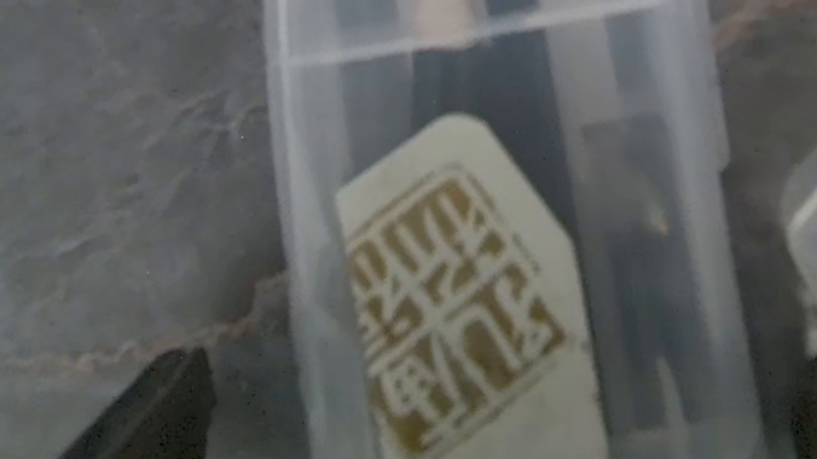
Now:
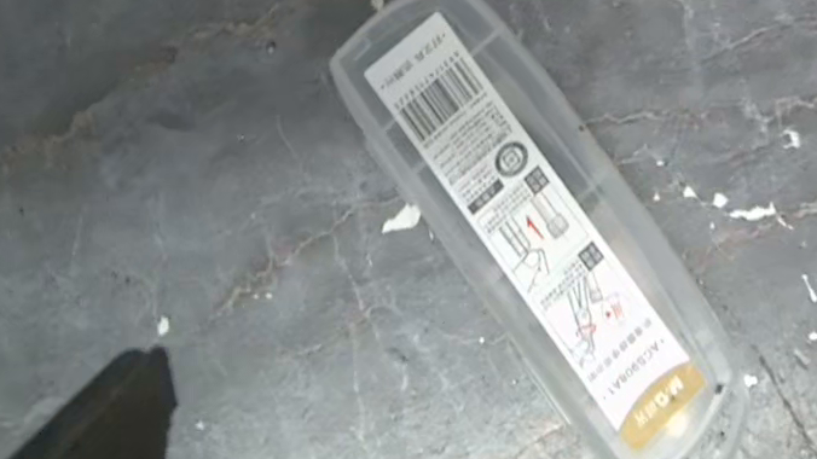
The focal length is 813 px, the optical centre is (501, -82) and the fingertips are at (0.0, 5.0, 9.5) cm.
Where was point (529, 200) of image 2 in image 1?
out of view
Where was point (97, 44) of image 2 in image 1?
[292, 133]
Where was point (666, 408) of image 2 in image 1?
out of view
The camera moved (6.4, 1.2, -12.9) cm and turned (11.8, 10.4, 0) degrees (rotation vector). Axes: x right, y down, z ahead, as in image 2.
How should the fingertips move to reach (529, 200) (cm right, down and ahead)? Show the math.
In image 1: out of view, so can't triangulate
Estimated depth ≈ 20.5 cm
Right of the camera ≈ 0.7 cm
Down from the camera ≈ 6.6 cm
From the fingertips = (right, down, depth) − fingertips = (0.7, 6.6, 20.5) − (0.0, 5.0, 9.5) = (0.7, 1.6, 11.0) cm
Between the fingers? no
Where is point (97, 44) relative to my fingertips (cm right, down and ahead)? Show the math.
In image 1: (292, 133)
Lens distortion: small
Corrected for the turn = (292, 133) rotated by (-11.8, -10.4, 0) degrees = (98, 349)
Disparity in y = 349 − 44 = 305 px
Pixels from centre = 349 − (-82) = 431 px
Depth = (focal length × move down − pixels from centre × move ahead) / disparity = (813 × 1.2 − 431 × (-12.9)) / 305 = (975.6 − (-5559.9)) / 305 = 6535.5 / 305 = 21.4 cm
Right of the camera ≈ -10.6 cm
Down from the camera ≈ 3.1 cm
From the fingertips = (right, down, depth) − fingertips = (-10.6, 3.1, 21.4) − (0.0, 5.0, 9.5) = (-10.6, -1.9, 11.9) cm
Between the fingers? no
